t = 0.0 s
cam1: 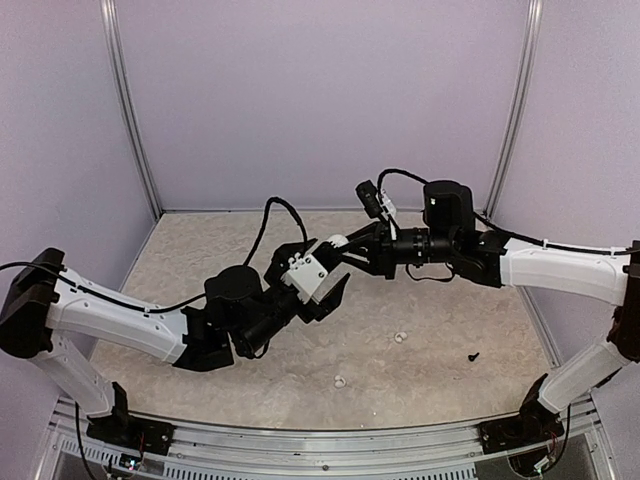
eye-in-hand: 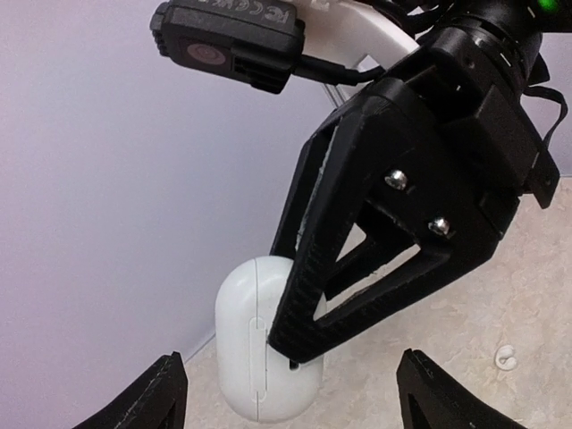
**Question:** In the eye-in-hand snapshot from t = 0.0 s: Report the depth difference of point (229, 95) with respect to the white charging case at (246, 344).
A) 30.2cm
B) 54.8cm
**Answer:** B

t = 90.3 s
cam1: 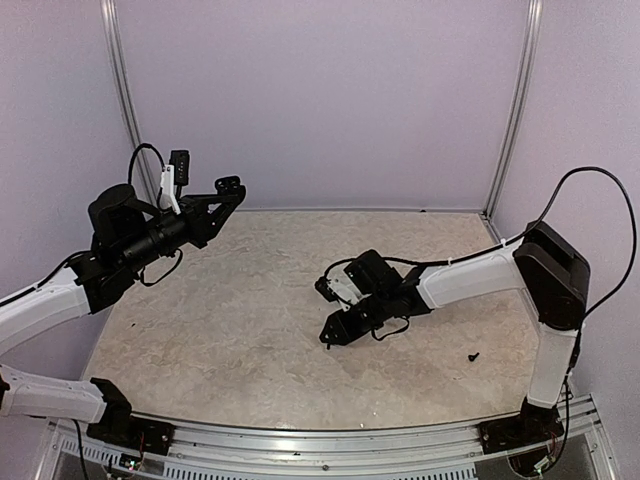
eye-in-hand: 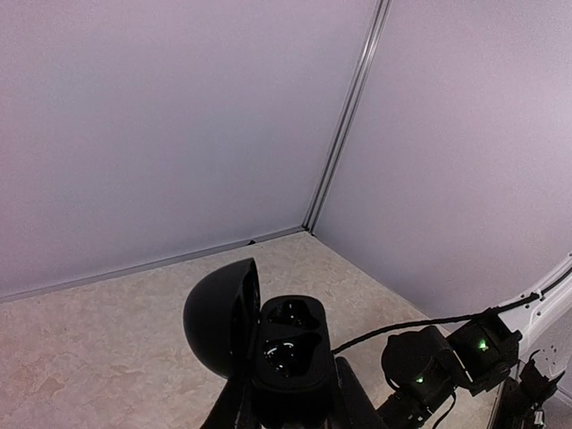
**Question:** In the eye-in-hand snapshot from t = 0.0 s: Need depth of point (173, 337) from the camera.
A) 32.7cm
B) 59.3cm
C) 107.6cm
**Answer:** B

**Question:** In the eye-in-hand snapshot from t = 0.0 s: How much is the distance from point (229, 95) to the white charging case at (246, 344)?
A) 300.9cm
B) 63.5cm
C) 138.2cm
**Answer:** B

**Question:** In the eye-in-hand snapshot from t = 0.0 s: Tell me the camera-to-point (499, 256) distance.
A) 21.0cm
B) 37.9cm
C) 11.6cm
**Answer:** B

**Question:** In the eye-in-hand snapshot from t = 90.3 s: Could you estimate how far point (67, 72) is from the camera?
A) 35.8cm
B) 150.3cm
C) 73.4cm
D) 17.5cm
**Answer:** A

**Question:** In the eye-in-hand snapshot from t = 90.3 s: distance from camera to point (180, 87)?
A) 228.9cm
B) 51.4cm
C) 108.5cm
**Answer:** B

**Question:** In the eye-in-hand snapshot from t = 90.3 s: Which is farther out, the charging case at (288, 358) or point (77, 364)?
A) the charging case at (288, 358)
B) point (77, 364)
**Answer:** B

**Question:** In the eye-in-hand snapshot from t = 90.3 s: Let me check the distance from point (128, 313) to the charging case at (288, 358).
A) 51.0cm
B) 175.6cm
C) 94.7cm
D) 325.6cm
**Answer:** A

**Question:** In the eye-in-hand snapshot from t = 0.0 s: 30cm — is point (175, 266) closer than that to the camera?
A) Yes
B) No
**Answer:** B

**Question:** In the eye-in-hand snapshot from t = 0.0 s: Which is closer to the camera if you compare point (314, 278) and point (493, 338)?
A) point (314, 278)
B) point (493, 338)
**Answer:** A

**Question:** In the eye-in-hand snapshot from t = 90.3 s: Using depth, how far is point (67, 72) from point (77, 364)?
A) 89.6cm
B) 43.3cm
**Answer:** B

